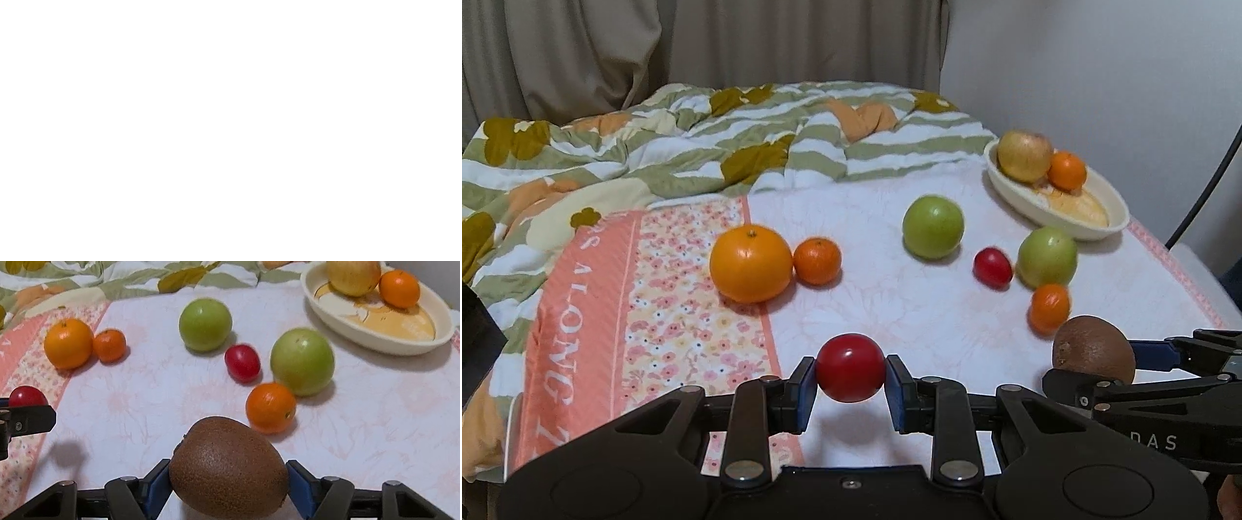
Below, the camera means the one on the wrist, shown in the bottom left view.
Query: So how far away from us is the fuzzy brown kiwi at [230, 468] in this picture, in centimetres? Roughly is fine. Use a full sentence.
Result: The camera sees the fuzzy brown kiwi at [230, 468] at a depth of 11 centimetres.
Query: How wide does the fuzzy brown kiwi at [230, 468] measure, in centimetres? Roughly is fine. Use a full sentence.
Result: The fuzzy brown kiwi at [230, 468] is roughly 5 centimetres across.
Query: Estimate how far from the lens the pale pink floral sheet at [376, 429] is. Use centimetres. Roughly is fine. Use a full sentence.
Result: Seen from the camera, the pale pink floral sheet at [376, 429] lies at a depth of 21 centimetres.
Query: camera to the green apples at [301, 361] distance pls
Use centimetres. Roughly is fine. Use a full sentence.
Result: From the lens, the green apples at [301, 361] is about 21 centimetres away.
